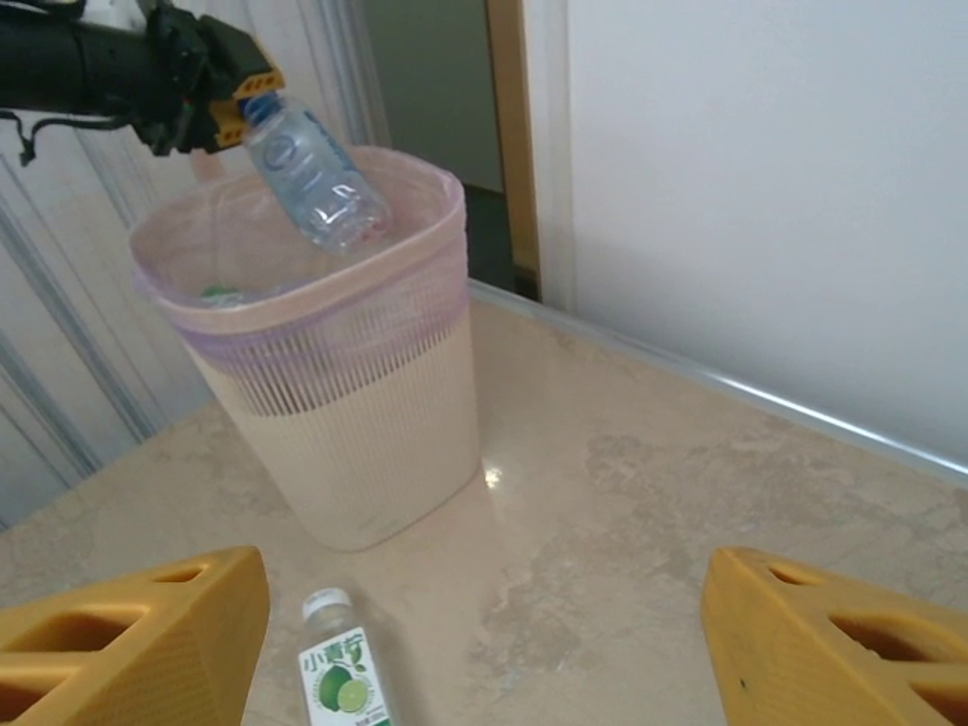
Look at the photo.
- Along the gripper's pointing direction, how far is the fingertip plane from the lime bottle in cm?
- 20.8 centimeters.
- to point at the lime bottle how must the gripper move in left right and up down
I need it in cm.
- Left: 10.4 centimeters, then down: 34.4 centimeters.
